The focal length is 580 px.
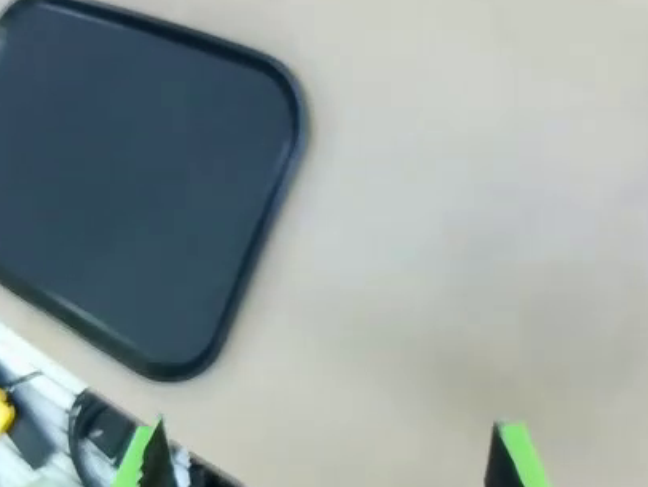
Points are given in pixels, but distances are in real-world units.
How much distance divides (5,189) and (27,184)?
0.031m

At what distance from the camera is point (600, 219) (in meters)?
0.350

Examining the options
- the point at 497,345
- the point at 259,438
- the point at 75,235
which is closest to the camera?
the point at 497,345

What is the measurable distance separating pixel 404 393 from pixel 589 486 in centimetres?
15.4

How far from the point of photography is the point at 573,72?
349mm

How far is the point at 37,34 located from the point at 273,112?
0.822ft

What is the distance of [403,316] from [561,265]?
112 millimetres

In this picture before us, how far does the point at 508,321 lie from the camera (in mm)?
370

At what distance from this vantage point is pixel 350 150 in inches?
15.44

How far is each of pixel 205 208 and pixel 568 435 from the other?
0.308 meters

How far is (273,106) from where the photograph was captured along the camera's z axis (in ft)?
1.322

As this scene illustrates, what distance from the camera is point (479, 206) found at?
37.1 cm

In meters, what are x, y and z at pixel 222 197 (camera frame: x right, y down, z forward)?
(-0.074, -0.034, 0.417)

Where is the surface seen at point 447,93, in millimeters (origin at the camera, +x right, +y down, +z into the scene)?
(82, -101, 372)

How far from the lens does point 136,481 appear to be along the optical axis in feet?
0.370

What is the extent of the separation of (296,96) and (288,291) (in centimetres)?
13.7

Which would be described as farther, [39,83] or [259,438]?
[39,83]

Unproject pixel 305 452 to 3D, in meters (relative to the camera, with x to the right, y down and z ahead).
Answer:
(-0.014, 0.156, 0.414)

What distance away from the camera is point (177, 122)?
0.423 m

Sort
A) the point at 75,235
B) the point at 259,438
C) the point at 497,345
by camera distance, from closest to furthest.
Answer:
1. the point at 497,345
2. the point at 259,438
3. the point at 75,235

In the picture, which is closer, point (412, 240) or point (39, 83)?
point (412, 240)

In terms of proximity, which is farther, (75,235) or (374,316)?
(75,235)

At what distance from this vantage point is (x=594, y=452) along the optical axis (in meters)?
0.356
